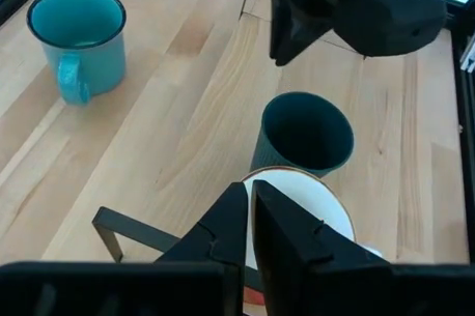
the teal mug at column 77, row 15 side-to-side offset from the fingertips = left 7.6 in
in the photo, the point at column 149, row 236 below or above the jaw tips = below
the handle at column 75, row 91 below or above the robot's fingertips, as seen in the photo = above
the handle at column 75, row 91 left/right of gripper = left
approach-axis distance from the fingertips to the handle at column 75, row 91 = 11.5 in
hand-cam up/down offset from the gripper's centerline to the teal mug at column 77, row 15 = up 2.5 in
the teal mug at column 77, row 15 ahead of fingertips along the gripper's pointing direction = 15.2 in
